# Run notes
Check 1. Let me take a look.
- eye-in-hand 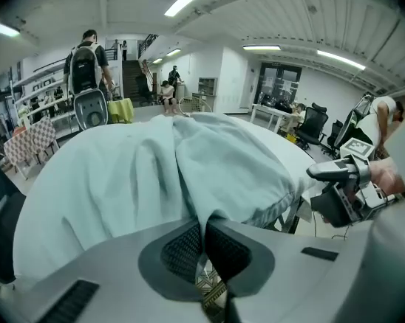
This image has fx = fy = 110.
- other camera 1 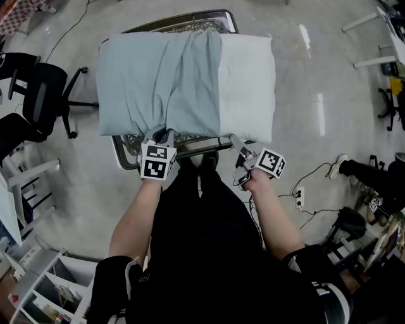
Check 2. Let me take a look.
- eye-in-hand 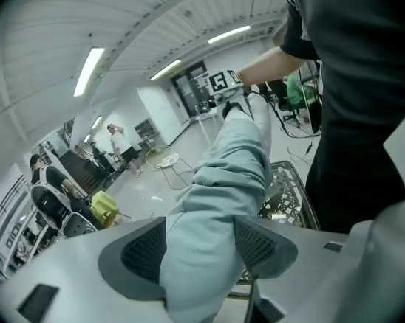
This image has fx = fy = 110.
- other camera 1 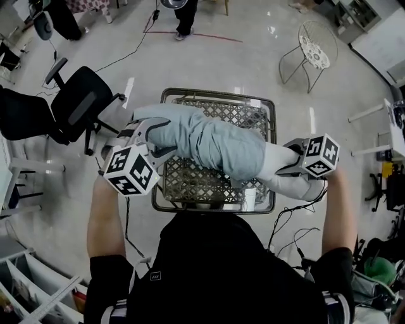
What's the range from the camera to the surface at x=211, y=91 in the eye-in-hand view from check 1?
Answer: Depth: 348 cm.
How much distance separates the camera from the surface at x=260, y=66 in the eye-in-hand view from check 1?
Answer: About 394 cm from the camera.
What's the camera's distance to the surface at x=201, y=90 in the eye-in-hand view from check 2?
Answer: 498 cm.
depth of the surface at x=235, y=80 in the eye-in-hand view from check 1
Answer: It's 355 cm away.
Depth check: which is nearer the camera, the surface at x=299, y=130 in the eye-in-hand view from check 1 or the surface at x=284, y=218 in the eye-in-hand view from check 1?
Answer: The surface at x=284, y=218 in the eye-in-hand view from check 1.
